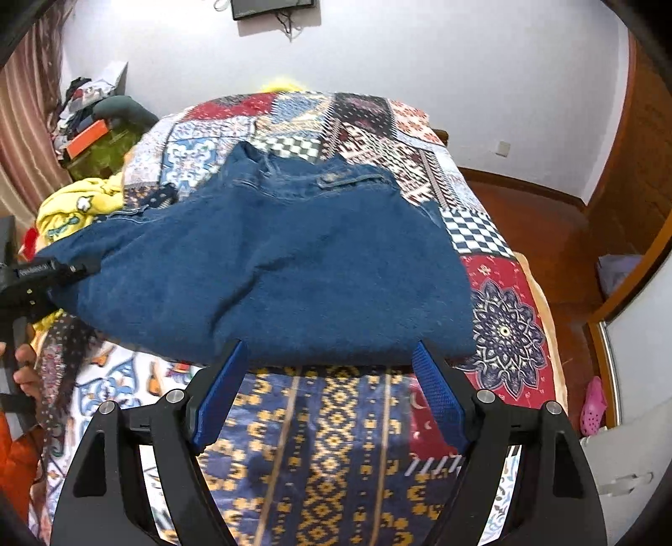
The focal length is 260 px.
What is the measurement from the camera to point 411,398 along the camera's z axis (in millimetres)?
171

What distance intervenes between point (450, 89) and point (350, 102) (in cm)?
90.2

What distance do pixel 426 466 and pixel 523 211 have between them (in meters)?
1.55

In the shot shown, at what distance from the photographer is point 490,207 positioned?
1.16 metres

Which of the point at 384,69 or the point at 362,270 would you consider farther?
the point at 384,69

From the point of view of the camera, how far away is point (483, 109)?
967 millimetres

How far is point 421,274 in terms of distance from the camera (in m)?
0.20

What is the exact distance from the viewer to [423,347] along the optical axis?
0.10 meters

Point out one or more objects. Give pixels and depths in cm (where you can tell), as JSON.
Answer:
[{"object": "pink slipper", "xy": [594, 408]}, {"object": "patchwork bedspread", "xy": [336, 437], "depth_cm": 15.5}, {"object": "yellow garment", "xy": [80, 210]}, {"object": "white cabinet", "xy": [630, 462]}]

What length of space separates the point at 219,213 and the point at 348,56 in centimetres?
119.9

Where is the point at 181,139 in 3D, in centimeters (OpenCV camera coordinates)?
(-33.2, -31.5, 45.7)

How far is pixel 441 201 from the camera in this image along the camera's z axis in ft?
1.16

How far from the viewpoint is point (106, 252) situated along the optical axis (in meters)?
0.23

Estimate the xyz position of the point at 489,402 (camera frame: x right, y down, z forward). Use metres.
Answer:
(0.052, 0.040, 0.065)

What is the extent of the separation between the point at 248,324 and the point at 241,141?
0.968 ft

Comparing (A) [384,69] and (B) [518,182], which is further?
(B) [518,182]

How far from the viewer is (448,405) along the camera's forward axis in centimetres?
7.3
